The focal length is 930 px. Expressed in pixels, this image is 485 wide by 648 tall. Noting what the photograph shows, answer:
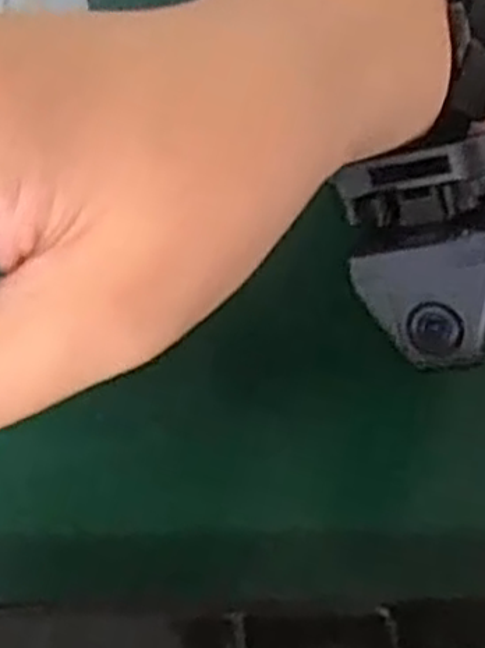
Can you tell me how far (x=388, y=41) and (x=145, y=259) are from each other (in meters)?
0.094

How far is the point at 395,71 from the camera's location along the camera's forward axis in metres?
0.204

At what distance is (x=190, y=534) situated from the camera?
265mm

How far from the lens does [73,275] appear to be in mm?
140

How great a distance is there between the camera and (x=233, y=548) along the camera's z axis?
26.7 cm

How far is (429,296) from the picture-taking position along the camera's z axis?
20.8 cm

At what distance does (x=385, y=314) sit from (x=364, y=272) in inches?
0.42

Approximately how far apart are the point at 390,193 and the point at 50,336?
0.344 feet

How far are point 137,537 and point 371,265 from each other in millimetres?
104

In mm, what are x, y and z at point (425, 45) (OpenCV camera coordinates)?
(41, -62, 206)

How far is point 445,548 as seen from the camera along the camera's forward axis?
0.912 feet

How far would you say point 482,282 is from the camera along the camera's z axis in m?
0.204

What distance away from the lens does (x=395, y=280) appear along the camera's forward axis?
0.685ft

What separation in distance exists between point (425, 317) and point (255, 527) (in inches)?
3.55

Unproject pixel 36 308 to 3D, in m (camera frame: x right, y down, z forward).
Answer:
(-0.031, -0.002, 0.140)

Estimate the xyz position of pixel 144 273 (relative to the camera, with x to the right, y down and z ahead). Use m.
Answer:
(-0.015, -0.008, 0.144)

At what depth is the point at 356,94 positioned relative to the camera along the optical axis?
20.3cm

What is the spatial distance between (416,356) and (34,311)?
102mm
